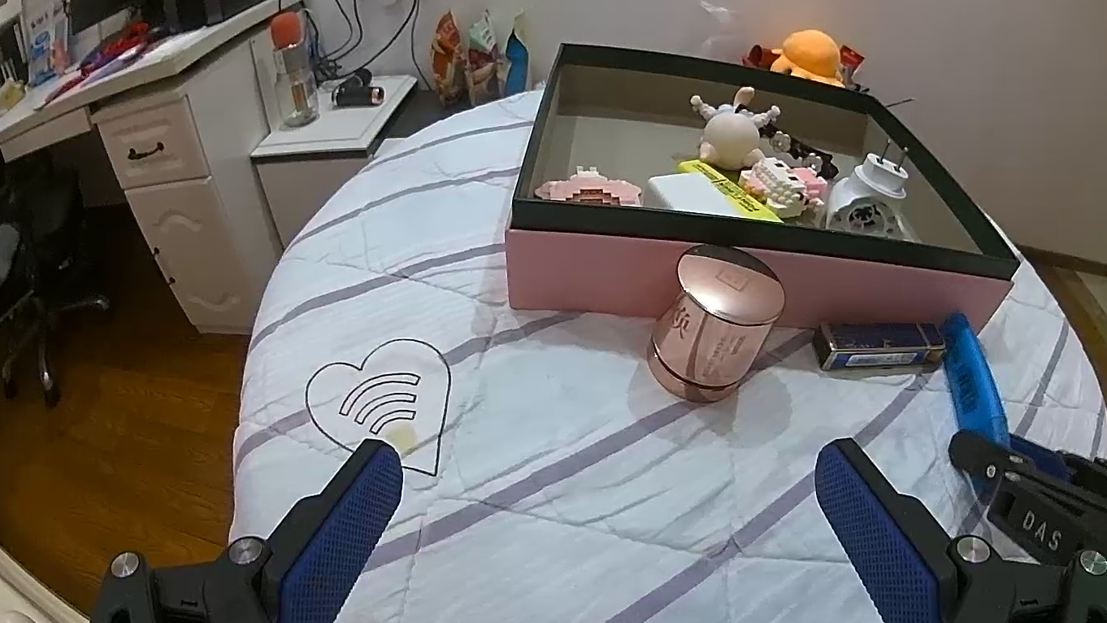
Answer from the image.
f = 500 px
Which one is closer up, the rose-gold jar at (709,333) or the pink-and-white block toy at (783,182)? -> The rose-gold jar.
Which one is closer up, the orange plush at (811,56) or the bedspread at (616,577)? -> The bedspread.
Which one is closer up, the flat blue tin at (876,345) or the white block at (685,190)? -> The flat blue tin.
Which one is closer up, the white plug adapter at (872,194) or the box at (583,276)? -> The box.
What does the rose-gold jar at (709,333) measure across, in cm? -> About 4.1 cm.
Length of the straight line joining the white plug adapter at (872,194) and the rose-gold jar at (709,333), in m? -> About 0.168 m.
